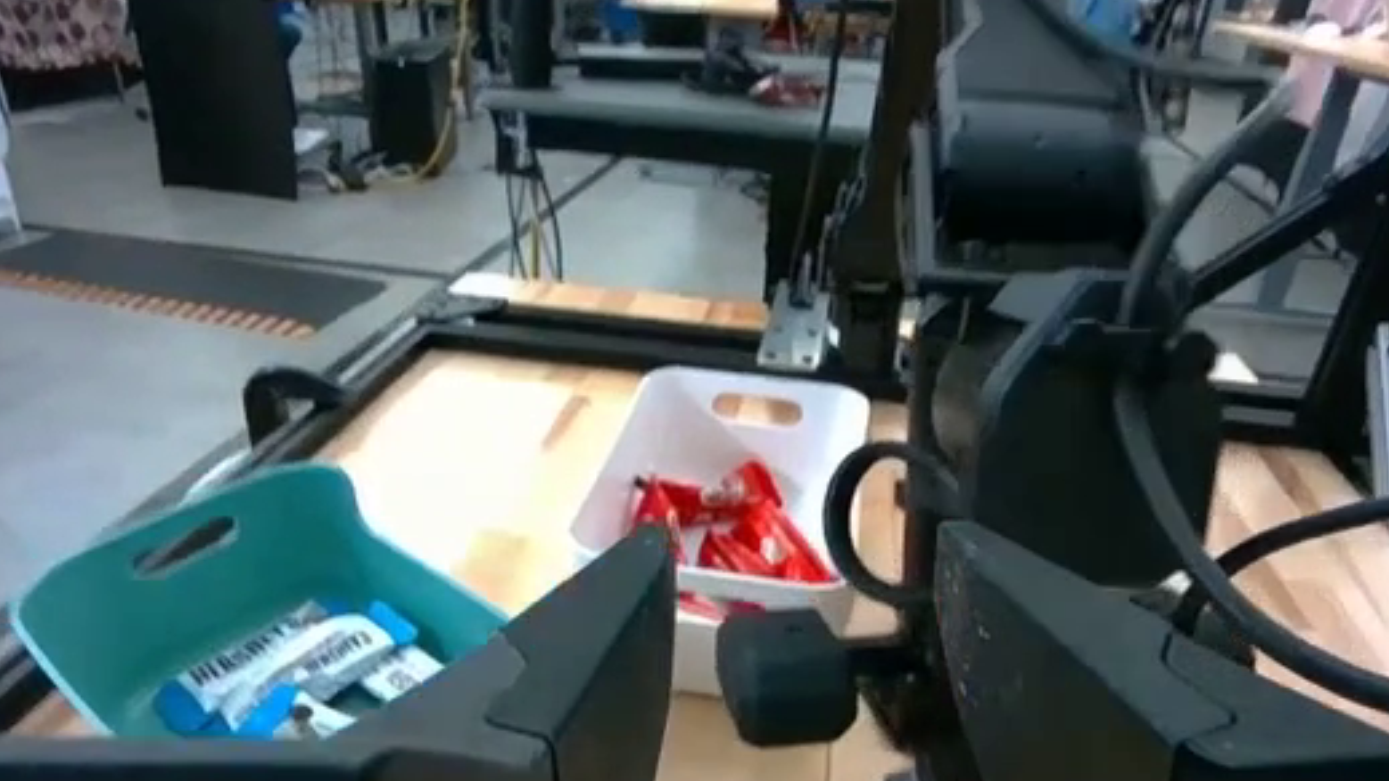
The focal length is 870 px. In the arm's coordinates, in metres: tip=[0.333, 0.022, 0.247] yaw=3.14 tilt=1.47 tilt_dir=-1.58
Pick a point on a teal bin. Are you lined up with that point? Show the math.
Teal bin: at (177, 587)
Going straight down, the gripper lands: below the picture
Gap right in the picture ≈ -0.253 m
Gap up in the picture ≈ 0.232 m
Picture right, in the arm's axes = (cos(yaw), sin(yaw)) = (cos(3.14), sin(3.14)) = (-1.000, 0.002)
Picture up, in the arm's axes = (-sin(yaw), cos(yaw)) = (-0.002, -1.000)
Move = gap right · picture right + gap up · picture up = -0.253 · (-1.000, 0.002) + 0.232 · (-0.002, -1.000) = (0.253, -0.233) m
New position = tip + move = (0.333, 0.022) + (0.253, -0.233) = (0.586, -0.211) m
Length of the move = √(0.253² + (-0.233)²) = 0.344 m
Lined up (within 0.02 m)? 0.344 ≥ 0.02, so no
